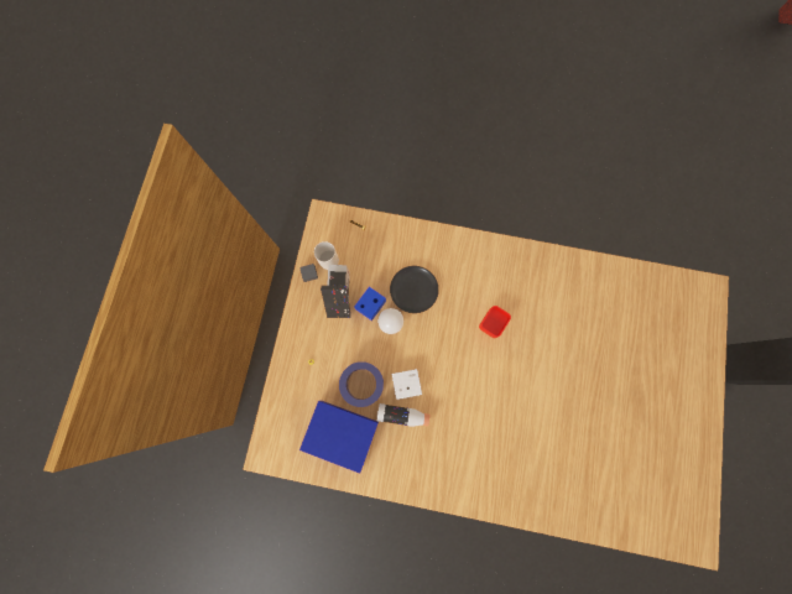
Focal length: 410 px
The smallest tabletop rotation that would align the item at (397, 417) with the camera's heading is 82 degrees.
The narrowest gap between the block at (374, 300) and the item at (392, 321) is 12 mm.
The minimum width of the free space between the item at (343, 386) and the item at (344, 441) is 19 mm.
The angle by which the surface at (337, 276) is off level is 0 degrees.
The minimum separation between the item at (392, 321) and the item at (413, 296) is 14 mm.
